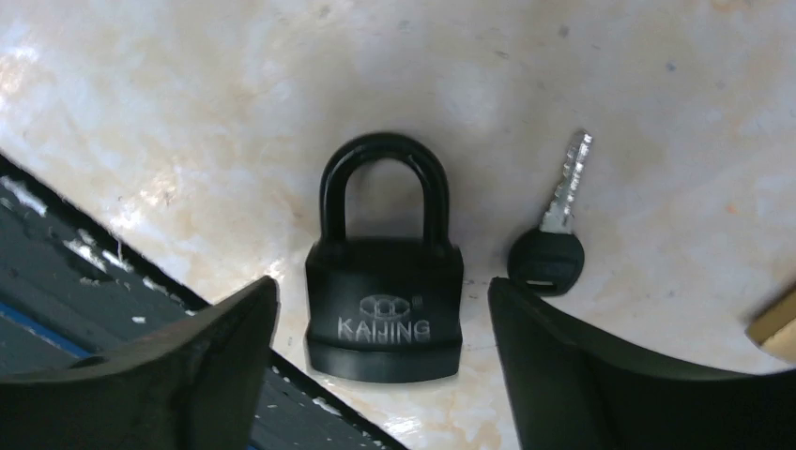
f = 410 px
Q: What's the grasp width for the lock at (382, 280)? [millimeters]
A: It's about 53 mm across.
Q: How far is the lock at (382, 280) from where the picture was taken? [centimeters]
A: Roughly 13.3 cm from the viewpoint.
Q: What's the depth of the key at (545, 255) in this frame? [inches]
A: Looks like 5.6 in.
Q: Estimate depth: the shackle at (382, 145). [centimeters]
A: 12.7 cm or so.
